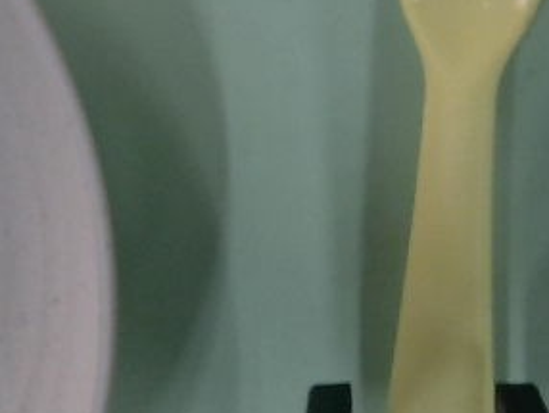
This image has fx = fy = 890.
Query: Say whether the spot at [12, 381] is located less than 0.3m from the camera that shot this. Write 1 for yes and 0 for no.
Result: 1
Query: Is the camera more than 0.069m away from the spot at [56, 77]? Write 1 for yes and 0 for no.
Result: 1
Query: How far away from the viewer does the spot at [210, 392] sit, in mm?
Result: 172mm
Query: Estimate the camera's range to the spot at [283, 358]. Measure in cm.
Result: 17cm
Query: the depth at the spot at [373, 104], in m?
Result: 0.16m
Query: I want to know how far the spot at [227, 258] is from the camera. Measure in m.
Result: 0.17m
